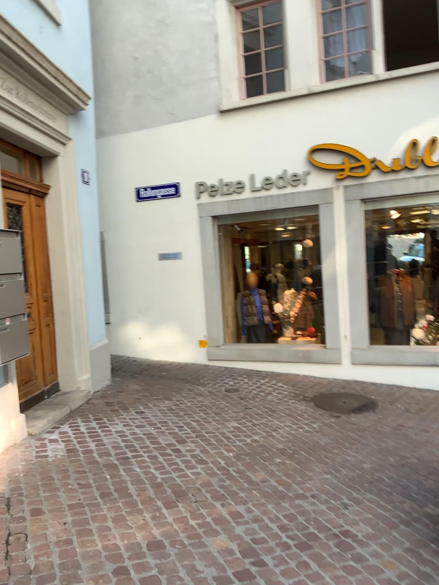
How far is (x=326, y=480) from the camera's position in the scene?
3.48m

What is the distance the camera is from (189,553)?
98.2 inches

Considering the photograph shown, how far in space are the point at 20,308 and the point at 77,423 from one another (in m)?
1.32

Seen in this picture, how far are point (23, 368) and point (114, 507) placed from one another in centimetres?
212

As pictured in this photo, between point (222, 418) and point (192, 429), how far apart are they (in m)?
0.47

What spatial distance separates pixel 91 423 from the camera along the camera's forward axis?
14.3 ft

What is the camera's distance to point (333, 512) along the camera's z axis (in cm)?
301

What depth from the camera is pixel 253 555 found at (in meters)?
2.51

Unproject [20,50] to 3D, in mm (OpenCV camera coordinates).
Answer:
(-1658, -1997, 4066)

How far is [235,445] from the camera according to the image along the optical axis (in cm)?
405

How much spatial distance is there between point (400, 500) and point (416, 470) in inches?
24.3

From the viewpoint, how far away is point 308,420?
4.87m

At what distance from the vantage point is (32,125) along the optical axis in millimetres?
4348

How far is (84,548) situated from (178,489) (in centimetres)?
82

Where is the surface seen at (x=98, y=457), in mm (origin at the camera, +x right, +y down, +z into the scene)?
(-907, 1236, 3641)

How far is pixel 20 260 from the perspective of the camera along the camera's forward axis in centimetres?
360

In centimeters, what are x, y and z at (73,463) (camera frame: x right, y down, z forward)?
(-105, 124, 350)
